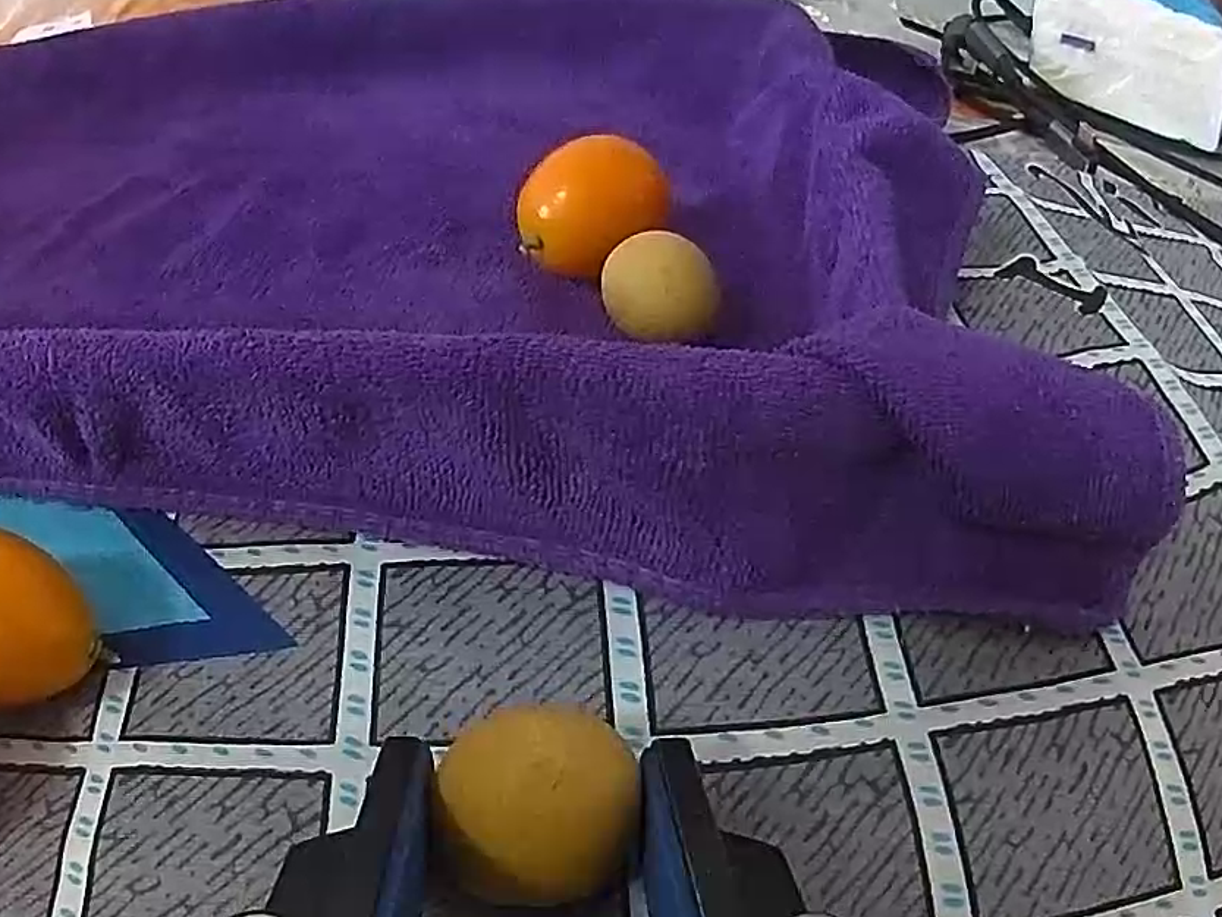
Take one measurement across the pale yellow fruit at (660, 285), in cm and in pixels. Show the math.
Real size ≈ 2.3 cm
Edge pixels: (600, 285), (718, 285)
Apparent size = 718 - 600 = 118 px
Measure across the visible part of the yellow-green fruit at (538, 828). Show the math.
Real size ≈ 2.5 cm
Edge pixels: (538, 706), (538, 904)
Apparent size = 904 - 706 = 198 px
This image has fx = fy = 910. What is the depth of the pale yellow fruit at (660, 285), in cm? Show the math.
Depth = focal length · real size / apparent size = 910 · 2.3 / 118 = 17.7 cm
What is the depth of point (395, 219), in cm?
22.2
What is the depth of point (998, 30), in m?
0.364
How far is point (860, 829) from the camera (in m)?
0.118
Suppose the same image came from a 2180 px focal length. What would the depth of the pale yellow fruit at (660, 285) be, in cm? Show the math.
Depth = focal length · real size / apparent size = 2180 · 2.3 / 118 = 42.5 cm
